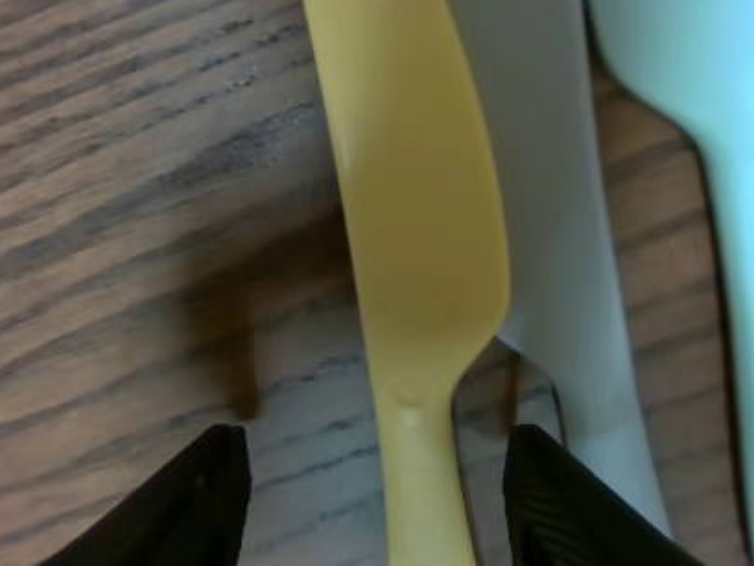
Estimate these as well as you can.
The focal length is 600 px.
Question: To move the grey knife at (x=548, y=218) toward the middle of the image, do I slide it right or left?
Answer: Left

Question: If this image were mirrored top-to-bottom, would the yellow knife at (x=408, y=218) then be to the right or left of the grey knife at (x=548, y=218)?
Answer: Left

